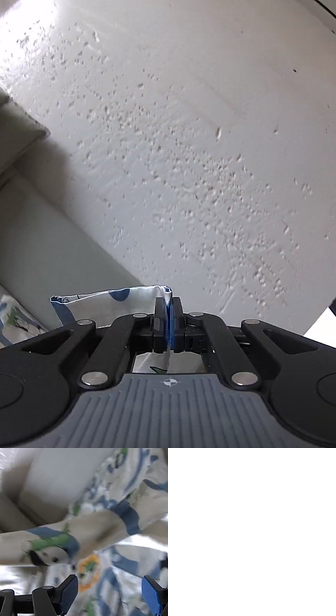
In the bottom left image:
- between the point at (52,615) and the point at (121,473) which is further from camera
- the point at (121,473)
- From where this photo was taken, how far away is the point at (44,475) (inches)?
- 31.3 inches
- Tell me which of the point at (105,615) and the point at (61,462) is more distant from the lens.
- the point at (61,462)
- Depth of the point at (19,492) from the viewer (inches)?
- 41.1 inches
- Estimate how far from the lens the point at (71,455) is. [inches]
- 26.9 inches
